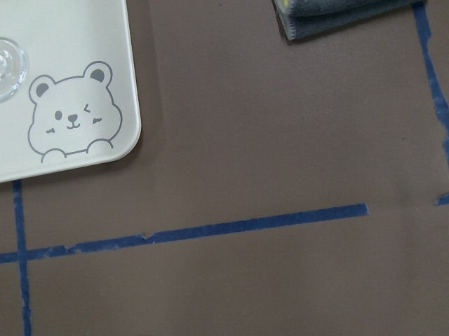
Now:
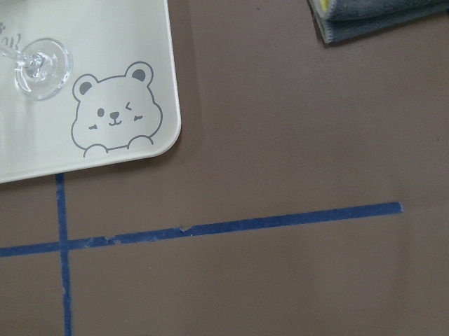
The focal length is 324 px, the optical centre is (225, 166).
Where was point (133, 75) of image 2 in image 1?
[92, 76]
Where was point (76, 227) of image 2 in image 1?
[34, 236]
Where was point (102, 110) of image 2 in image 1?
[59, 112]
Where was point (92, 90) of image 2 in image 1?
[49, 92]
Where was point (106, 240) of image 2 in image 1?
[67, 249]
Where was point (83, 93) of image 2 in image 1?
[39, 95]
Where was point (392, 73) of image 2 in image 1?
[357, 70]
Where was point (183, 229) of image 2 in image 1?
[145, 237]
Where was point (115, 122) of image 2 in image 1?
[73, 125]
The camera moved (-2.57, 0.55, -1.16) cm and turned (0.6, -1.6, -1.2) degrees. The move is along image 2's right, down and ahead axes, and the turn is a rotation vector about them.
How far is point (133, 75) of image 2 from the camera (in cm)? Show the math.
In image 1: (92, 76)
Lens distortion: small
Corrected for the turn = (92, 76) rotated by (-0.6, 1.6, 1.2) degrees = (105, 78)
Disparity in x = 105 - 133 = -28 px
Pixels from centre = 105 - 225 = -120 px
Depth = (focal length · move right - pixels from centre · move ahead) / disparity = (324 · (-2.57) - (-120) · (-1.16)) / (-28) = (-832.68 - 139.2) / (-28) = -971.88 / (-28) = 34.7 cm
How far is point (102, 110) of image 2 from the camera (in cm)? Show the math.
In image 1: (59, 112)
Lens distortion: small
Corrected for the turn = (59, 112) rotated by (-0.6, 1.6, 1.2) degrees = (72, 113)
Disparity in x = 72 - 102 = -30 px
Pixels from centre = 72 - 225 = -153 px
Depth = (focal length · move right - pixels from centre · move ahead) / disparity = (324 · (-2.57) - (-153) · (-1.16)) / (-30) = (-832.68 - 177.48) / (-30) = -1010.16 / (-30) = 33.7 cm
